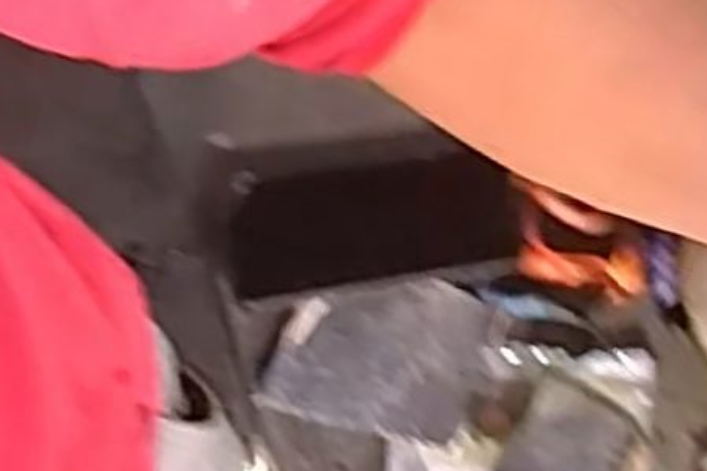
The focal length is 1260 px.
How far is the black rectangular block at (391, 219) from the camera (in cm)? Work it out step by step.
Edges: (227, 247), (512, 198)
True span: about 16.9 cm
Apparent span = sqrt((512 - 227)^2 + (247 - 198)^2) = 289 px
Distance from the camera = focal length * true span / apparent span = 1260 * 16.9 / 289 = 73.7 cm
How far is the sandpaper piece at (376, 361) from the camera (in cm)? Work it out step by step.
Edges: (259, 379), (498, 379)
True span: about 13.4 cm
Apparent span = 498 - 259 = 239 px
Distance from the camera = focal length * true span / apparent span = 1260 * 13.4 / 239 = 70.6 cm
